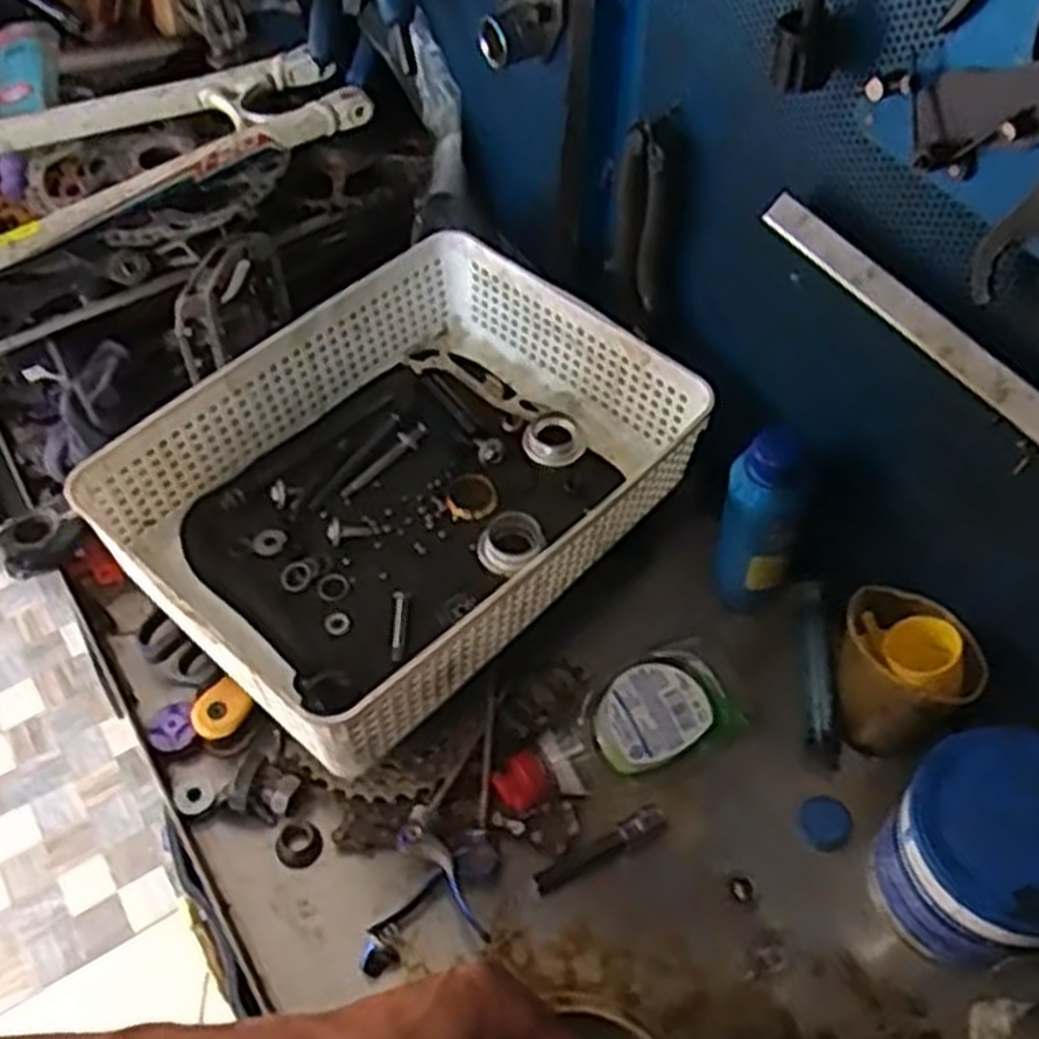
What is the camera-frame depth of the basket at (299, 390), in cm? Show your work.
Opposite edges: (204, 652), (586, 303)
Real span across the view: about 33.3 cm
Apparent span = sqrt((586 - 204)^2 + (652 - 303)^2) = 517 px
Focal length: about 1010 px
Distance = focal length * real span / apparent span = 1010 * 33.3 / 517 = 65.1 cm
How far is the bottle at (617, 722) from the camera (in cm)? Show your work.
Opposite edges: (494, 795), (718, 678)
Real span across the view: about 15.2 cm
Apparent span = sqrt((718 - 494)^2 + (795 - 678)^2) = 253 px
Distance = focal length * real span / apparent span = 1010 * 15.2 / 253 = 60.7 cm
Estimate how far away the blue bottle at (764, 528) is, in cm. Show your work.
Opposite edges: (780, 426), (743, 609)
Real span across the view: about 11.6 cm
Apparent span = sqrt((780 - 743)^2 + (609 - 426)^2) = 187 px
Distance = focal length * real span / apparent span = 1010 * 11.6 / 187 = 62.7 cm
